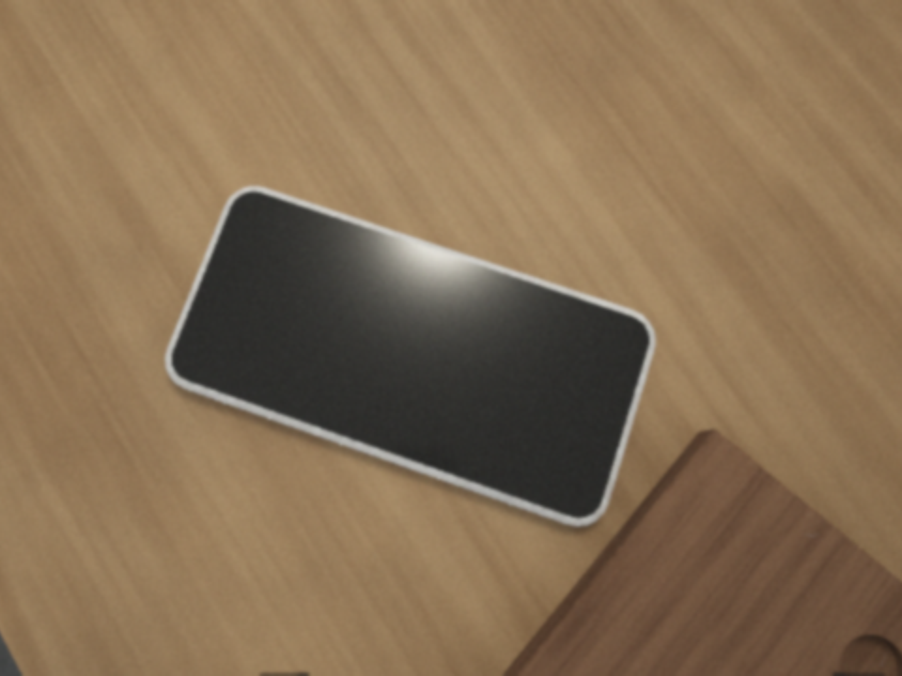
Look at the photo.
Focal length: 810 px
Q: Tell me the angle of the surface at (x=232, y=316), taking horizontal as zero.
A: ~0°
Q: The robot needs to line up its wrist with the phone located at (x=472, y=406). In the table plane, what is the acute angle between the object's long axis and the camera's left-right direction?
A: ~19°
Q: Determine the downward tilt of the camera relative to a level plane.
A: ~79°
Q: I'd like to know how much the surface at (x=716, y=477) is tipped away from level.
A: ~0°
